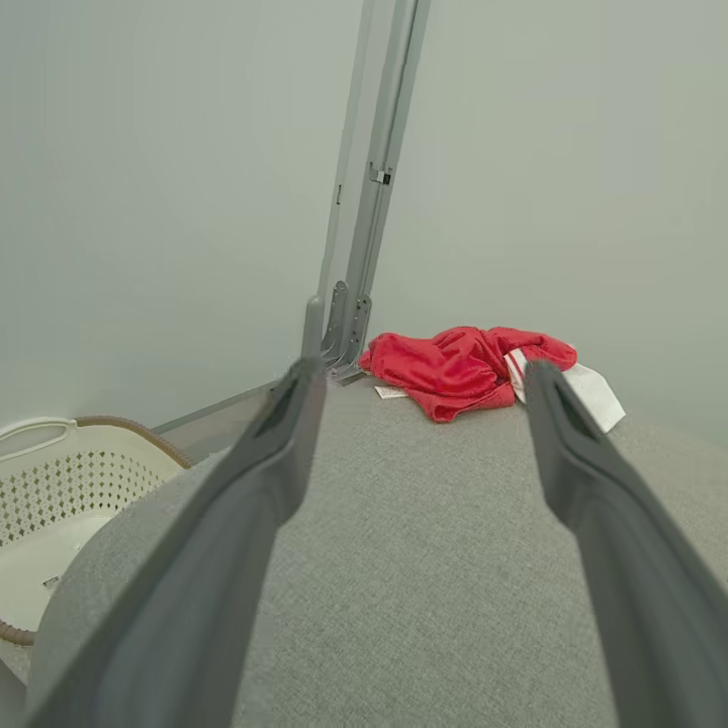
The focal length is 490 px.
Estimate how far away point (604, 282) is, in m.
0.80
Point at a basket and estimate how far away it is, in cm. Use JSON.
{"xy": [14, 507], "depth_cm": 61.7}
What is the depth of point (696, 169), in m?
0.70
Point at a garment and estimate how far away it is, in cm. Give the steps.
Position in the image: (450, 372)
Endpoints: (465, 326), (472, 409)
Span in pixels = √((472 − 465)² + (409 − 326)²) = 83 px
Physical span ≈ 8.3 cm
Depth = focal length × physical span / span in pixels = 490 × 8.3 / 83 = 49.0 cm
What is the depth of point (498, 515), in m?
0.33
